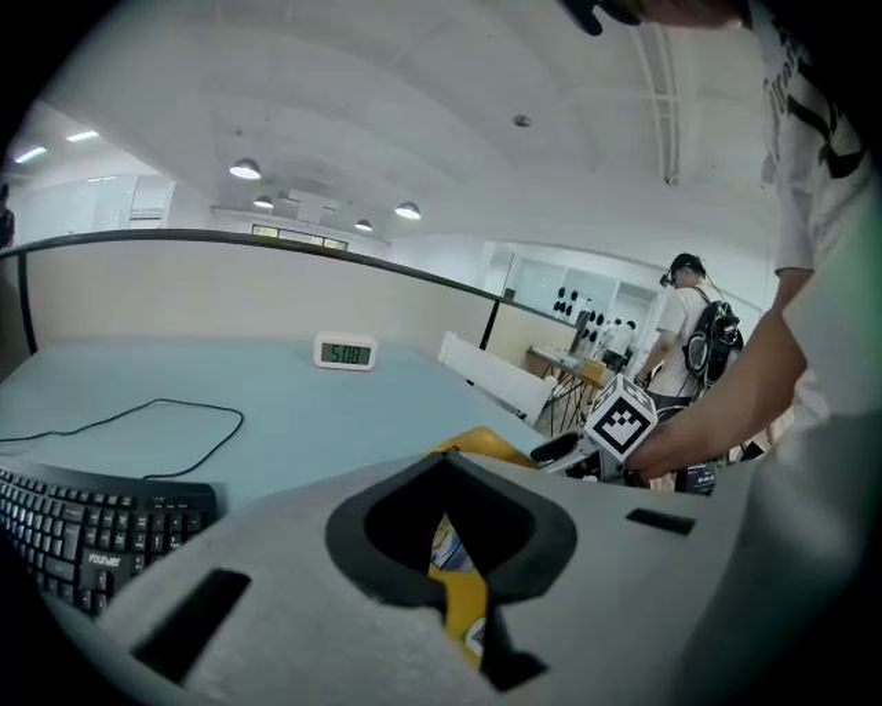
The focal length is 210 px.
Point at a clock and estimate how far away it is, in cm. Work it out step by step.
Position in the image: (338, 349)
Opposite edges: (314, 348), (377, 353)
Size in the image = √((377 − 314)² + (353 − 348)²) = 63 px
Real size ≈ 14.0 cm
Depth = focal length × real size / size in the image = 210 × 14.0 / 63 = 46.7 cm
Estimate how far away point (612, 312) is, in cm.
377.6
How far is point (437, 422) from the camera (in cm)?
37.2
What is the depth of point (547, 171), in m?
2.64
